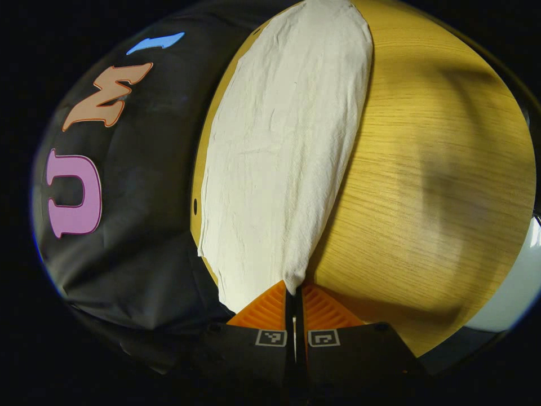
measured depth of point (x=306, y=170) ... 124 mm
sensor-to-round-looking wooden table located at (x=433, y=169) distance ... 58 mm
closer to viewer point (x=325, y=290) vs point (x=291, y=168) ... point (x=325, y=290)
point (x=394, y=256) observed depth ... 76 mm
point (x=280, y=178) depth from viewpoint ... 153 mm
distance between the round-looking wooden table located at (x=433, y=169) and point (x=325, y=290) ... 116 mm
